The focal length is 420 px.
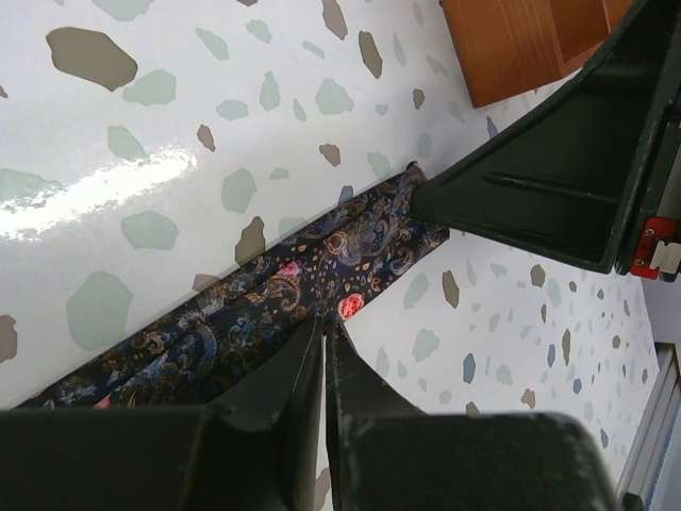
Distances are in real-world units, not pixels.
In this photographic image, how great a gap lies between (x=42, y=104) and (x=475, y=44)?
0.654ft

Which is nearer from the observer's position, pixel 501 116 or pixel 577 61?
pixel 577 61

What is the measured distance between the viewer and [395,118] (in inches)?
7.60

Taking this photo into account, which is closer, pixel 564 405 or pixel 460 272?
pixel 460 272

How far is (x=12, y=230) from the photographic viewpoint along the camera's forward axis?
0.101 m

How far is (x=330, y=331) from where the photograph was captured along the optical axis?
12.7 centimetres

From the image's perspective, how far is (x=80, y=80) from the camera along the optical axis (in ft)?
0.366

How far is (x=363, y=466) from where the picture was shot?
0.102 ft

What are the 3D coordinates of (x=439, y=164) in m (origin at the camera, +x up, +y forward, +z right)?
(0.049, 0.213, 0.048)

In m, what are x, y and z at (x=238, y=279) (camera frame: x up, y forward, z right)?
(-0.007, 0.136, -0.036)

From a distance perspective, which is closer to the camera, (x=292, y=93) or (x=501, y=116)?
(x=292, y=93)

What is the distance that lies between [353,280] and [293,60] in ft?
0.287

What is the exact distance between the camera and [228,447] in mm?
39

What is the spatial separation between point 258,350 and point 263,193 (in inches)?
2.14

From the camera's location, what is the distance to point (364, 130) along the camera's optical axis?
180 mm

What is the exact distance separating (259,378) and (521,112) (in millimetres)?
260

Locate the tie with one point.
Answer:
(319, 266)

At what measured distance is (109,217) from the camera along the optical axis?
115 mm
